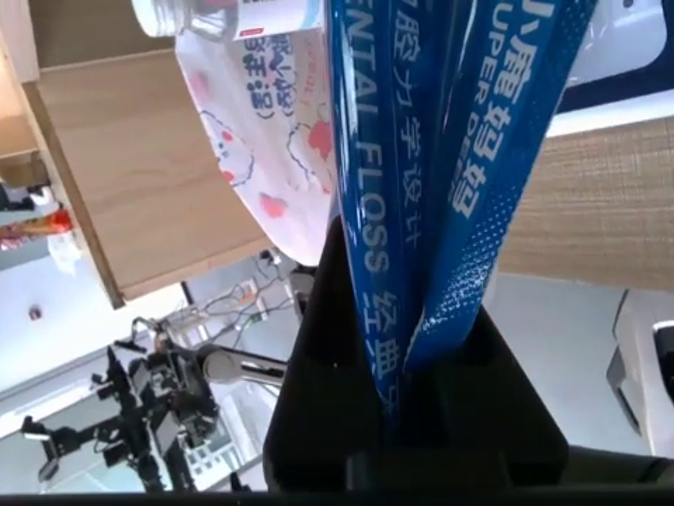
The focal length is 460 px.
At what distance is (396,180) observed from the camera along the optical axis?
7.2 cm

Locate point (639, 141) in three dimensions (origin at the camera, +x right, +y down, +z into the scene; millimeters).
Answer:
(163, -60, 241)

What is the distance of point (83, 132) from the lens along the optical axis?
62.6cm

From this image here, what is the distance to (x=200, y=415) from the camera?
4.989 feet

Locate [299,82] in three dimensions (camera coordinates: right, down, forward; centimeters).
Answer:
(-3.7, -17.0, 45.1)

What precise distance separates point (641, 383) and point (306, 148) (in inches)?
34.39

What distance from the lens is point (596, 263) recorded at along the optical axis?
11.47 inches

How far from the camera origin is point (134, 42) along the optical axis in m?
0.638

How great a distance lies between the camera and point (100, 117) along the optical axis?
63.4 cm

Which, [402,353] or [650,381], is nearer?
[402,353]

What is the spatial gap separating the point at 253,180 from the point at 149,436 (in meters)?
1.316

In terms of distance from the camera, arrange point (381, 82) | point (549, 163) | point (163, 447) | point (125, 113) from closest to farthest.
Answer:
point (381, 82)
point (549, 163)
point (125, 113)
point (163, 447)

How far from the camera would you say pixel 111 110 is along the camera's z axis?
0.642 m

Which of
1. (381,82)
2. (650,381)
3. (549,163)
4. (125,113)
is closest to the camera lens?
(381,82)

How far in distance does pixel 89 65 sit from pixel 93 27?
51mm

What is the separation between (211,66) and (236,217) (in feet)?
1.142

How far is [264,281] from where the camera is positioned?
317.2 cm

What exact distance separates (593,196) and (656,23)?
0.365 ft

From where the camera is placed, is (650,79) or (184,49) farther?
(184,49)

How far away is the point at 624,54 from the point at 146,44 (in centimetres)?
63.8

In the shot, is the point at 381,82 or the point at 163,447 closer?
the point at 381,82

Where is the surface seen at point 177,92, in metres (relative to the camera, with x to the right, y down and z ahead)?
(-0.240, -0.243, 0.684)

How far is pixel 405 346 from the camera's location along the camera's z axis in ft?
0.262
